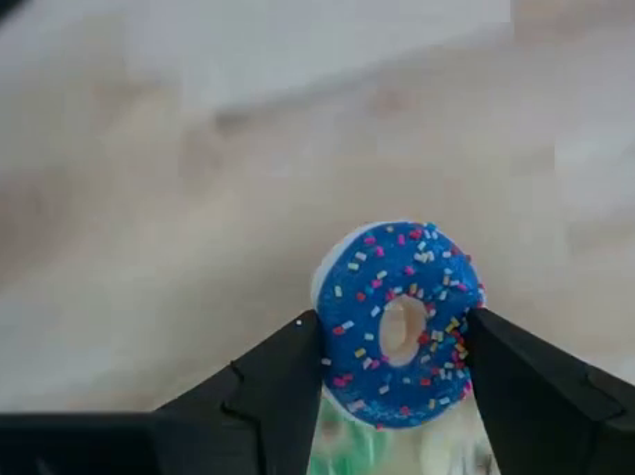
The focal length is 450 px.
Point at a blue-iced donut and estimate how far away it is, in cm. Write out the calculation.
Pixel: (399, 261)
Endpoints: (398, 222), (398, 427)
Size in the image = 427 − 222 = 205 px
True size ≈ 4.8 cm
Distance from the camera = focal length × true size ÷ size in the image = 450 × 4.8 ÷ 205 = 10.5 cm
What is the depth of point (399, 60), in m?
0.155
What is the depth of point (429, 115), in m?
0.159
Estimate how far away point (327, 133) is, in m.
0.161
